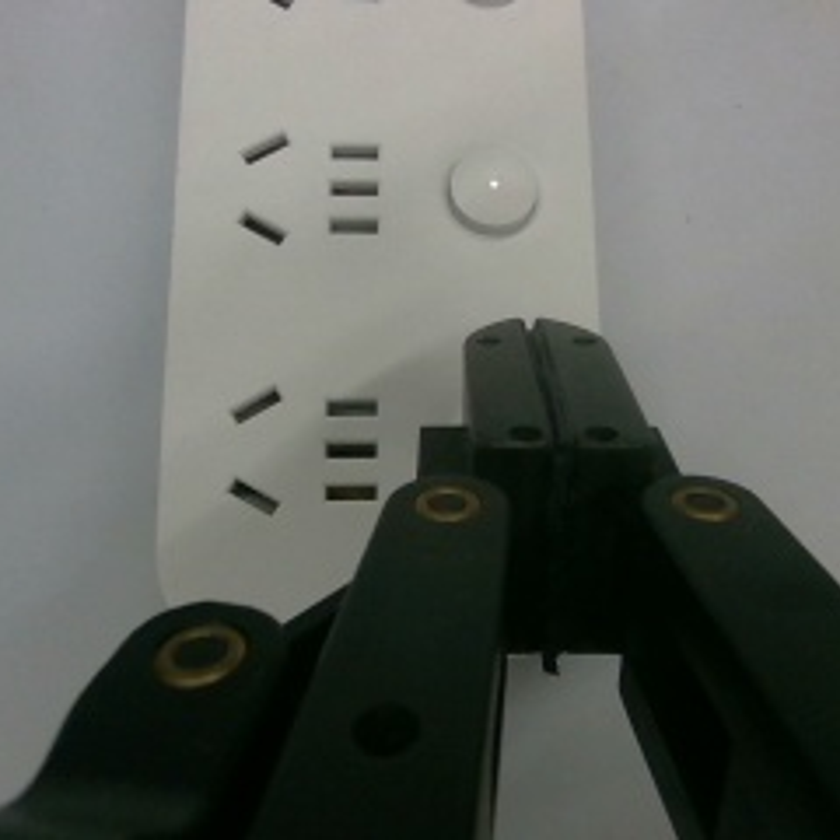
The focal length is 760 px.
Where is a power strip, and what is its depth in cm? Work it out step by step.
Location: (386, 215)
Endpoints: (171, 299), (598, 316)
Apparent size = √((598 - 171)² + (316 - 299)²) = 427 px
Actual size ≈ 6.9 cm
Distance from the camera = focal length × actual size / apparent size = 760 × 6.9 / 427 = 12.3 cm
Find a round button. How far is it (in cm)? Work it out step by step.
Location: (495, 180)
Endpoints: (453, 190), (537, 190)
Apparent size = 537 - 453 = 84 px
Actual size ≈ 1.4 cm
Distance from the camera = focal length × actual size / apparent size = 760 × 1.4 / 84 = 12.7 cm
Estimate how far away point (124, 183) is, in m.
0.153
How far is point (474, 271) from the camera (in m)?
0.124
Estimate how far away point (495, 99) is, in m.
0.130
